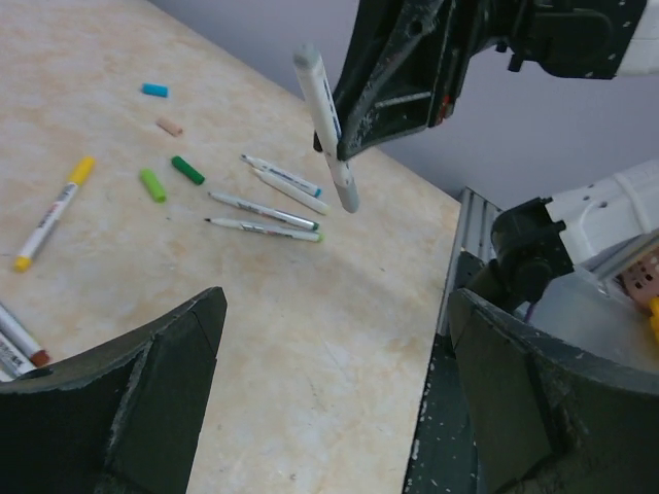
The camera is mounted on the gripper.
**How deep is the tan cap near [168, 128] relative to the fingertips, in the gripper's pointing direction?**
34.1 centimeters

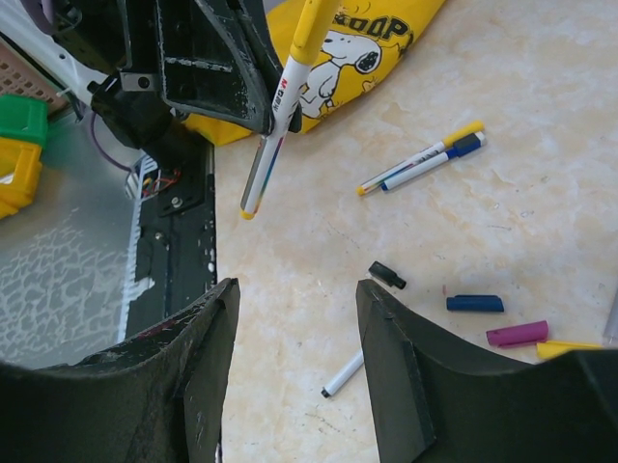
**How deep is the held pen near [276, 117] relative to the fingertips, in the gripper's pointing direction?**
6.4 centimeters

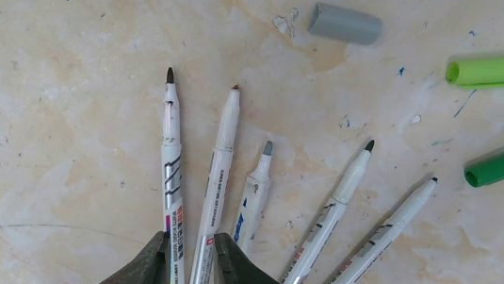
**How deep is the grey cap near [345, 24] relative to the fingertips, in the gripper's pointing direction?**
7.8 centimeters

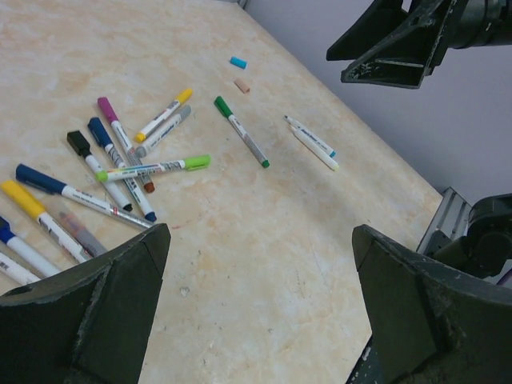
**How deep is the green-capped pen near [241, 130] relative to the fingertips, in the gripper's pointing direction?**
28.5 centimeters

